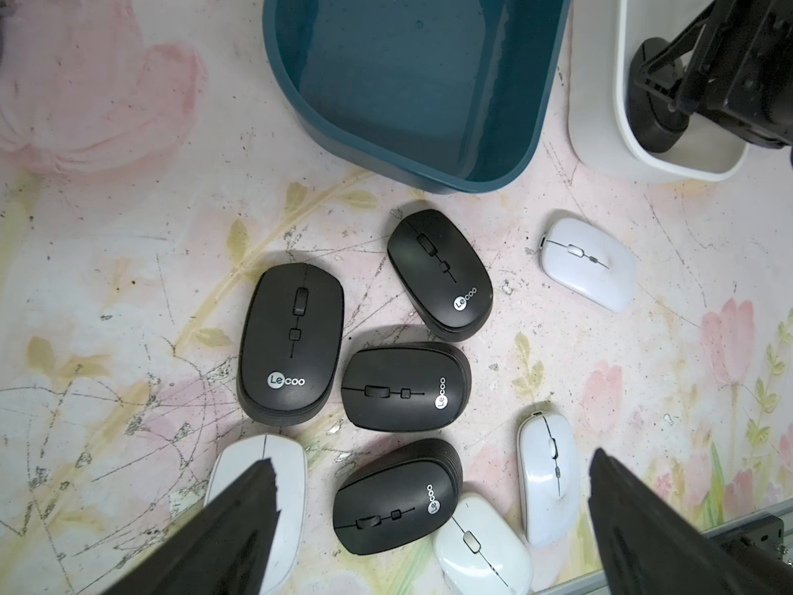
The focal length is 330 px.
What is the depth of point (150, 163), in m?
0.198
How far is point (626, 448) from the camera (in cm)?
34.9
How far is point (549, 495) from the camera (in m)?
0.286
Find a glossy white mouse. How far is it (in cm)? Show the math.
Location: (585, 259)
Edge pixels: (575, 291), (605, 233)
Size in pixels = √((605 - 575)² + (291 - 233)²) = 65 px
Actual size ≈ 5.6 cm
Distance from the camera = focal length × actual size / size in pixels = 330 × 5.6 / 65 = 28.4 cm
